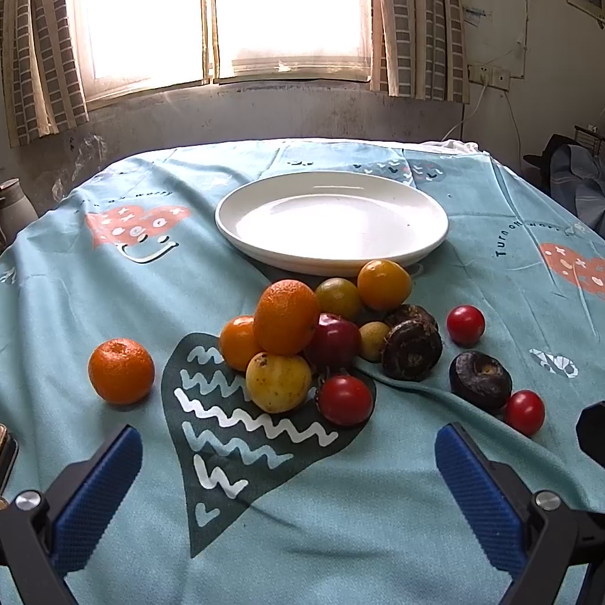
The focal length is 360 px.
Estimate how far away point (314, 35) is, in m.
0.926
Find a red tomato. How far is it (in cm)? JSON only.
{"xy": [345, 401], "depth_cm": 20.0}
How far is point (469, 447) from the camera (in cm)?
9.0
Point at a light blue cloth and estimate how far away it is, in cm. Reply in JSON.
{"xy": [354, 577], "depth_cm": 13.3}
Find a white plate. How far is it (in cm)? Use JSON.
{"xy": [309, 221], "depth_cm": 40.7}
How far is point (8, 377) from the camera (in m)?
0.230
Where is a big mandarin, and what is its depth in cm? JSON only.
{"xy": [121, 369], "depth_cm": 20.9}
